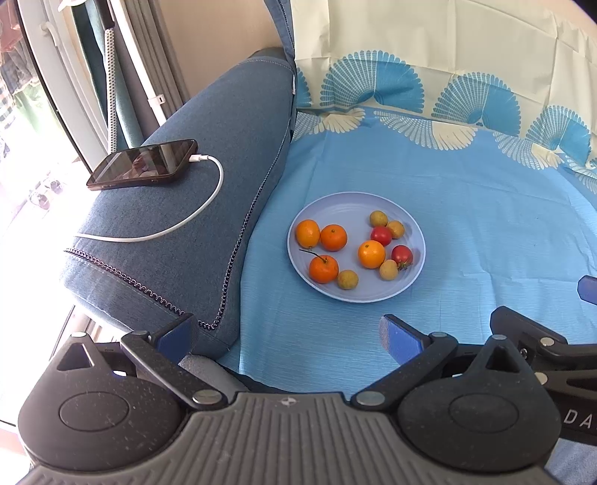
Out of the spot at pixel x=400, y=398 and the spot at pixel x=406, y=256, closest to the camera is the spot at pixel x=400, y=398.
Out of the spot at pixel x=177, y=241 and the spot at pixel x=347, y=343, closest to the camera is the spot at pixel x=177, y=241.
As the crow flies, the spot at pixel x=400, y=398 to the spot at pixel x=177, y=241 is 10.4 inches.
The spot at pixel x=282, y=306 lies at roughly 13.9 inches from the camera.
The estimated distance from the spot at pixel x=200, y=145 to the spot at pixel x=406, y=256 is 12.6 inches.
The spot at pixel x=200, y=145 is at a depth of 13.7 inches.
